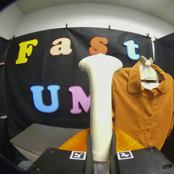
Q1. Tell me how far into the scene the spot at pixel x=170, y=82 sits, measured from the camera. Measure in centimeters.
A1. 35.6

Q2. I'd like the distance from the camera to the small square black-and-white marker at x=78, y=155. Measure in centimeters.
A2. 6.2

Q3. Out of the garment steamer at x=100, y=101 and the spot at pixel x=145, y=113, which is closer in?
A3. garment steamer at x=100, y=101

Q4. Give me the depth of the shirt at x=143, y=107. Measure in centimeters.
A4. 35.5

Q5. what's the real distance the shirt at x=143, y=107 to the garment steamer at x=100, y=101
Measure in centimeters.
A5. 33.7

